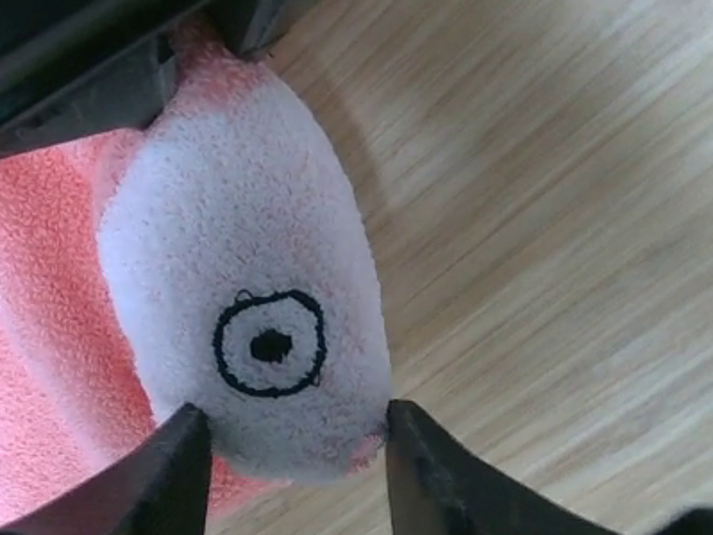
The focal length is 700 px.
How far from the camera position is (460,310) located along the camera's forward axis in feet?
0.520

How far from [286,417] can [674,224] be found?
8.8 centimetres

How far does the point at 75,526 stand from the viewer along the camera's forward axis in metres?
0.078

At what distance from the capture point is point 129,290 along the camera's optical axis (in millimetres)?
128

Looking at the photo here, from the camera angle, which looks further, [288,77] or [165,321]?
[288,77]

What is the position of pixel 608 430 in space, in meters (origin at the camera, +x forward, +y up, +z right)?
(0.158, -0.037, 0.057)

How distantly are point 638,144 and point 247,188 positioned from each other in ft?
0.262

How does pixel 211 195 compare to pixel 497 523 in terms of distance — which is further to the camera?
pixel 211 195

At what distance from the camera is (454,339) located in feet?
0.525

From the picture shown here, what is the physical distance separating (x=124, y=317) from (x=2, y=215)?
1.87 inches

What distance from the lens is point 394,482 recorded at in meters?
0.141

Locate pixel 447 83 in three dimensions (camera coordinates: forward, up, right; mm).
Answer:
(150, 38, 19)

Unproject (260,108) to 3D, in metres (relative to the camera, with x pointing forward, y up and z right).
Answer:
(0.124, 0.027, -0.017)

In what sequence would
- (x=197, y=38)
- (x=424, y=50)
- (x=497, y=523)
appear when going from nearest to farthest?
(x=497, y=523), (x=197, y=38), (x=424, y=50)

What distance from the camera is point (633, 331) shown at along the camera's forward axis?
15.3 cm

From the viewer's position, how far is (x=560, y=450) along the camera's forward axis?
0.161 metres

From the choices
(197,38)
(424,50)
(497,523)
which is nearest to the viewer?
(497,523)

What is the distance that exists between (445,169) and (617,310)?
0.048 m

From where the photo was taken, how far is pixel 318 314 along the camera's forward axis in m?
0.128

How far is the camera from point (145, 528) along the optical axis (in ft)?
0.275

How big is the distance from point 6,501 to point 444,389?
0.117 metres

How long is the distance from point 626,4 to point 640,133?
2.5cm

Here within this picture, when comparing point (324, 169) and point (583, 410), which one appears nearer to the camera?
point (324, 169)
